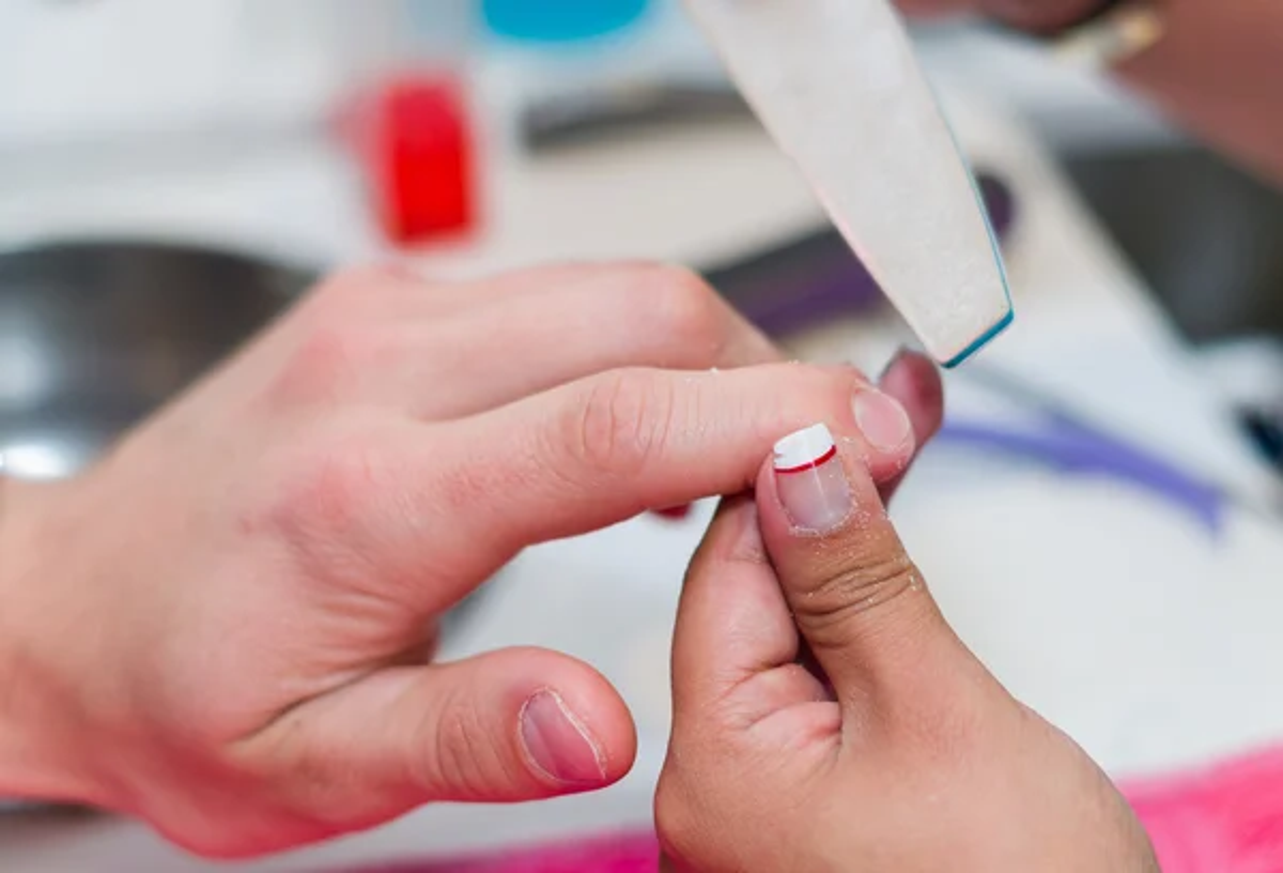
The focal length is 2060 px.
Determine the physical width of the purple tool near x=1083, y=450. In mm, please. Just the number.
11
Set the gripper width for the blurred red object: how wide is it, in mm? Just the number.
32
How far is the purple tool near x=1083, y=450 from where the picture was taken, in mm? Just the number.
485
